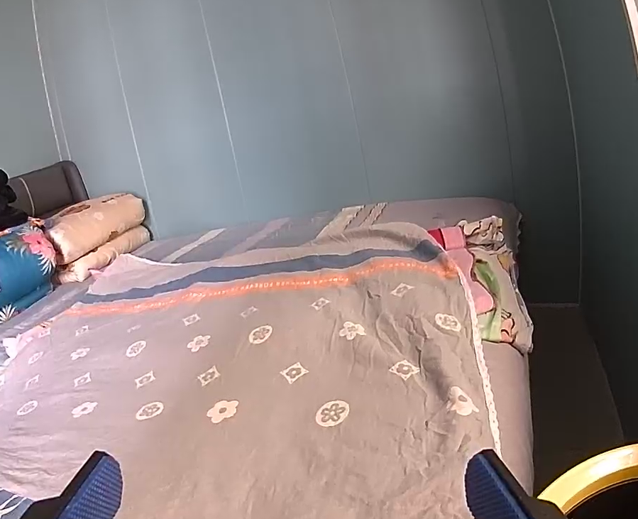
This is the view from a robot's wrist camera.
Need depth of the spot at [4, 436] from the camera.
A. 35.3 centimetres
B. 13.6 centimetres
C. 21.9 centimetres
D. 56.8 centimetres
D. 56.8 centimetres

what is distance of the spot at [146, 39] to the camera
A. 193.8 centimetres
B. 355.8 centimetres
A. 193.8 centimetres

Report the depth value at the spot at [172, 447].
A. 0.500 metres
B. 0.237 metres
A. 0.500 metres

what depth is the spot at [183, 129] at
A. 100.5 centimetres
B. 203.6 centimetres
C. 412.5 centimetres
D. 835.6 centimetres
B. 203.6 centimetres

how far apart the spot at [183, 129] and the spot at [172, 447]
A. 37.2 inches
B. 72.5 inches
B. 72.5 inches

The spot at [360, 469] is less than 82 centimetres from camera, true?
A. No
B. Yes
B. Yes

